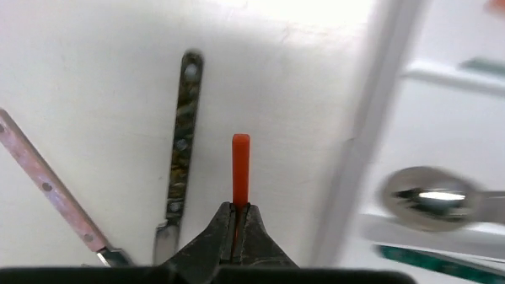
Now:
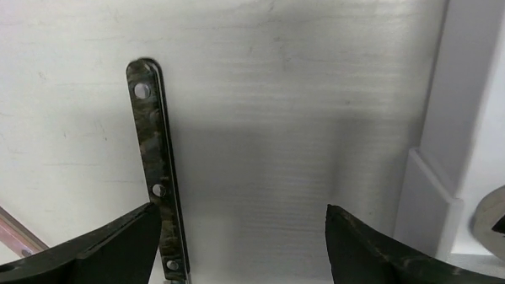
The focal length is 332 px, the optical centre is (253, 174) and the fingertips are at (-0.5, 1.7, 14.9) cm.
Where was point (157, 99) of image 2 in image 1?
[198, 80]
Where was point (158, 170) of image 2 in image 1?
[185, 129]
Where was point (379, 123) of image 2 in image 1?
[333, 113]
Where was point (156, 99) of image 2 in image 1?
[198, 80]
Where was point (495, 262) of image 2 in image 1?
[391, 220]
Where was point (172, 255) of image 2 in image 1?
[176, 198]
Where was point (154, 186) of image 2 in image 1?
[179, 141]
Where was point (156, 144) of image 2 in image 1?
[189, 111]
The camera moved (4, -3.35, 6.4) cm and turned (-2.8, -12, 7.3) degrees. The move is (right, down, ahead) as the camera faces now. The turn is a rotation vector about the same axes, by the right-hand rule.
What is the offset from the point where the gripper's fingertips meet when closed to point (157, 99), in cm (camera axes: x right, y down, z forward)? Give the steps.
Match in image 1: (198, 80)
Lens distortion: small
Without the rotation = (198, 80) rotated by (2.8, 12, -7.3) degrees = (255, 67)
Parallax in x = 255 - 157 = 98 px
Pixels from centre = 255 - 253 = 2 px
Depth = (focal length × move right - pixels from centre × move ahead) / parallax = (332 × 4 - 2 × 6.4) / 98 = (1328 - 12.8) / 98 = 1315.2 / 98 = 13.4 cm
Right of the camera = (x - centre x) × depth / focal length = (157 - 253) × 13.4 / 332 = -3.9 cm
Down from the camera = (y - centre y) × depth / focal length = (99 - 174) × 13.4 / 332 = -3.0 cm
Offset = (right, down, depth) - fingertips = (-3.9, -3.0, 13.4) - (-0.5, 1.7, 14.9) = (-3.4, -4.7, -1.5) cm
Between the fingers? no
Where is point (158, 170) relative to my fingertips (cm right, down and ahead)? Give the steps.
Match in image 1: (185, 129)
Lens distortion: small
Without the rotation = (185, 129) rotated by (2.8, 12, -7.3) degrees = (249, 118)
Parallax in x = 249 - 158 = 91 px
Pixels from centre = 249 - 253 = -4 px
Depth = (focal length × move right - pixels from centre × move ahead) / parallax = (332 × 4 - (-4) × 6.4) / 91 = (1328 - (-25.6)) / 91 = 1353.6 / 91 = 14.9 cm
Right of the camera = (x - centre x) × depth / focal length = (158 - 253) × 14.9 / 332 = -4.3 cm
Down from the camera = (y - centre y) × depth / focal length = (170 - 174) × 14.9 / 332 = -0.2 cm
Offset = (right, down, depth) - fingertips = (-4.3, -0.2, 14.9) - (-0.5, 1.7, 14.9) = (-3.8, -1.9, 0.0) cm
Between the fingers? maybe
